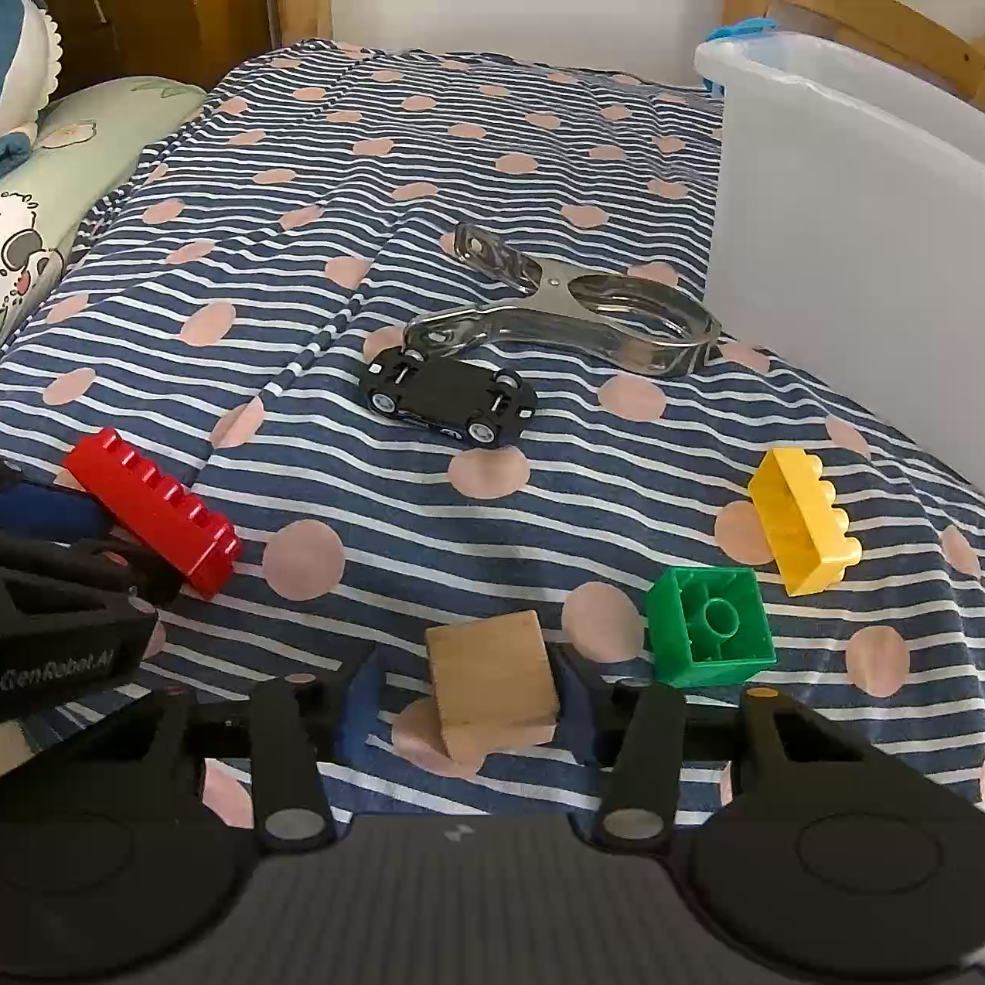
Q1. Find the wooden cube. Give the pixel, then the depth in cm.
A1. (491,681), 13.0 cm

Q2. what is distance of the striped bed cover near (398,202) to the camera
Report lengths in cm. Just the number.
A2. 29.2

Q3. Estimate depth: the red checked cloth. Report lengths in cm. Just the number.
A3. not in frame

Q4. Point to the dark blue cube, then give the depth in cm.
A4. dark blue cube not visible

